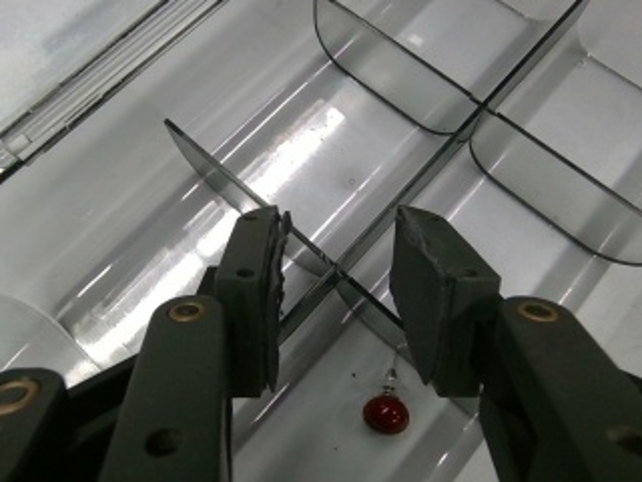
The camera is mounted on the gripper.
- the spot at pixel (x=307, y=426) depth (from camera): 11.3 centimetres
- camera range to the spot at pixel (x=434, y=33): 15.3 centimetres
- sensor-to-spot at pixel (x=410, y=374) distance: 11.8 centimetres
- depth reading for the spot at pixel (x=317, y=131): 14.1 centimetres
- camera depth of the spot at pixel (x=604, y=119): 14.4 centimetres
